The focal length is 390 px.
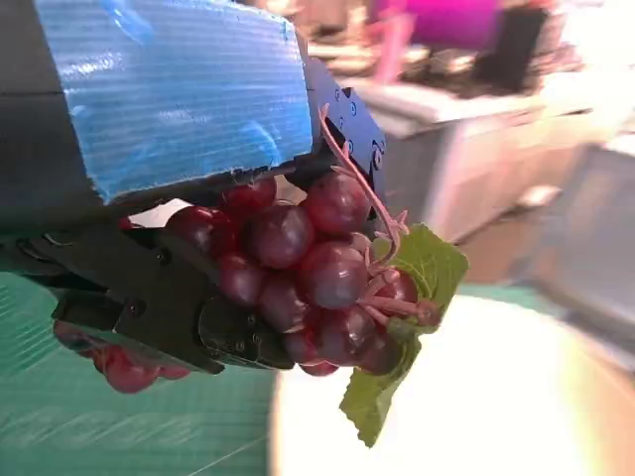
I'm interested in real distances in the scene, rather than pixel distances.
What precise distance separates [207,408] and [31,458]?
10.0 centimetres

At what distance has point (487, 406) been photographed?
11.44 inches

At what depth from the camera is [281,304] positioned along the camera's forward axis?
96 millimetres

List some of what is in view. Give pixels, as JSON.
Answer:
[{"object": "green leaf", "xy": [407, 327]}]

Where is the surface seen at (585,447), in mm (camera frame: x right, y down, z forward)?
(185, 142, 264)

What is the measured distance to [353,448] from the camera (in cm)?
24.5

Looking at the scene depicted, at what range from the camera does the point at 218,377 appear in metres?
0.29

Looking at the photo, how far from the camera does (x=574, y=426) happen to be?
0.904 ft

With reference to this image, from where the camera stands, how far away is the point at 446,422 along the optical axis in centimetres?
27.4

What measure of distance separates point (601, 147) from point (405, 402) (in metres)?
0.92

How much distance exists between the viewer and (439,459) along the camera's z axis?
0.819 feet

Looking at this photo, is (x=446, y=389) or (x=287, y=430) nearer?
(x=287, y=430)

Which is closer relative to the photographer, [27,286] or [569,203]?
[27,286]

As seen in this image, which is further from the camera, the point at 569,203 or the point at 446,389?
the point at 569,203

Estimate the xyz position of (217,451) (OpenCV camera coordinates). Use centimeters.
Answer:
(-6.1, 13.0, 23.8)

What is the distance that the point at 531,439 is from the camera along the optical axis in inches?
10.71

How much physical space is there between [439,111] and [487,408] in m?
1.17

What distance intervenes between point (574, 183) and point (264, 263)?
3.569 feet
